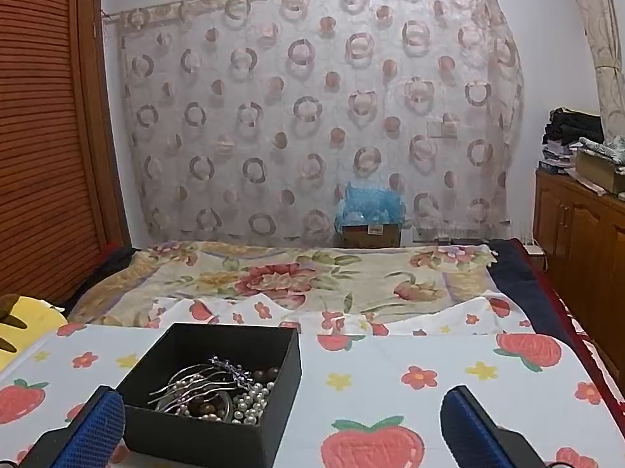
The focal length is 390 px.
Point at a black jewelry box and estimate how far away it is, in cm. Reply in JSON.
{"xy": [240, 448], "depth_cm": 25.5}
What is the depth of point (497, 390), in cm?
31.2
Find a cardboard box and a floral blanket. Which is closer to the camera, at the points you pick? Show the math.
Cardboard box: pixel (364, 237), depth ≈ 195.1 cm
Floral blanket: pixel (399, 282), depth ≈ 121.2 cm
Compare the depths: 121.2 < 195.1
Closer to the camera: floral blanket
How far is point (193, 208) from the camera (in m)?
2.325
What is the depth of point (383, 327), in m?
0.904
